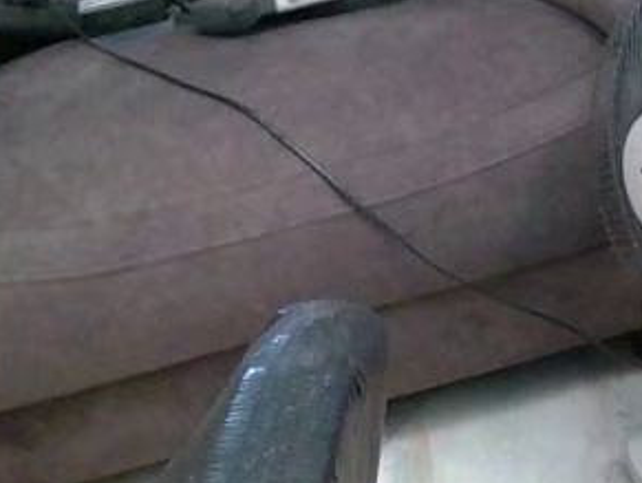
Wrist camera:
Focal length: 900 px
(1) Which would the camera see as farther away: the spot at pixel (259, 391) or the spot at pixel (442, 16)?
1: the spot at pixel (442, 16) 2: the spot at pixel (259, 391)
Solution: 1
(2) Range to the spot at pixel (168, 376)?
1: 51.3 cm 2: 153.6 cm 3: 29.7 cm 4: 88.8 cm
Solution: 4
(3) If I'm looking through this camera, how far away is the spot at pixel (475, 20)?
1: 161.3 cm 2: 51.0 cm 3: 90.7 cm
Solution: 3
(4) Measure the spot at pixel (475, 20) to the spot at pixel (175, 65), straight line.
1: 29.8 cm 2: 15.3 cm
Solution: 1
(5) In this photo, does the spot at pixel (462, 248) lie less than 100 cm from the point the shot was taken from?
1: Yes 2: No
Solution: 1
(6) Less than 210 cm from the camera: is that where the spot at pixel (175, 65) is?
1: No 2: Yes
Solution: 2
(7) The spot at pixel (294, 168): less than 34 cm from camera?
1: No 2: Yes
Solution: 1
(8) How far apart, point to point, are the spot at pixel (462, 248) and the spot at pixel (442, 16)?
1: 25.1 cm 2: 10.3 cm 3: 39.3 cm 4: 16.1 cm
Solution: 1
